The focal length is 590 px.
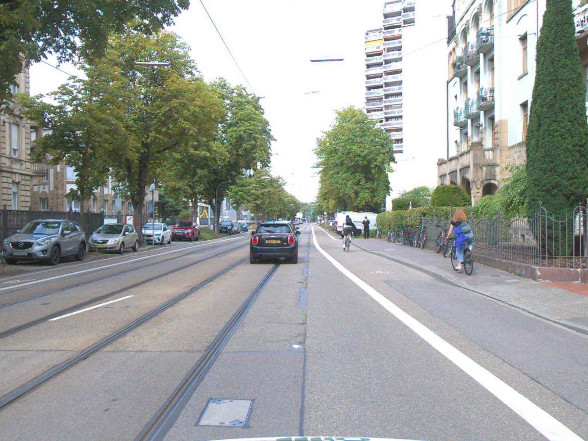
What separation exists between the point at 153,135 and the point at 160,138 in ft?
2.20

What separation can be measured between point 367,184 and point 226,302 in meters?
52.8

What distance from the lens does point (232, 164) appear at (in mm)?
63007

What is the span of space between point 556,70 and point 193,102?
22.6m

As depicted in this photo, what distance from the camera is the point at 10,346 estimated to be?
7251 mm

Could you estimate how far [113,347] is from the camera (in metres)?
7.16

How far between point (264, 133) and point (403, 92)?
2044cm

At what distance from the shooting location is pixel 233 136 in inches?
2366

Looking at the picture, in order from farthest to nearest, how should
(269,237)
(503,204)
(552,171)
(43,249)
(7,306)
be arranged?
(43,249)
(269,237)
(503,204)
(552,171)
(7,306)

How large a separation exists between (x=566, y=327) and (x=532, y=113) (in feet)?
28.0

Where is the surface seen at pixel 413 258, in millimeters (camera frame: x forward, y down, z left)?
(21438, 1318, -4307)

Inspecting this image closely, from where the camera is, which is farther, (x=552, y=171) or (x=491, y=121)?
(x=491, y=121)

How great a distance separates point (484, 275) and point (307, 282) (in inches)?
189

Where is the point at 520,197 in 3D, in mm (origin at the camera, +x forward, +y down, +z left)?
(17034, -631, -6480)

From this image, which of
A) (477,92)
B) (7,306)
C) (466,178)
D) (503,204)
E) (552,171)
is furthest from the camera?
(477,92)

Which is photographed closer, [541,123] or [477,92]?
[541,123]

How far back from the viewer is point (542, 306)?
34.9 feet

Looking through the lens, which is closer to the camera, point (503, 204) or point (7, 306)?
point (7, 306)

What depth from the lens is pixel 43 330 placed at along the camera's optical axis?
8.26 m

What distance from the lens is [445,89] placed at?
181 feet

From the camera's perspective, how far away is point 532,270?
14456 millimetres

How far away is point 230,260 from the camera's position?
2236cm

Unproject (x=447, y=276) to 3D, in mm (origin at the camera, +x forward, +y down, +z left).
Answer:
(15687, 1421, -4039)
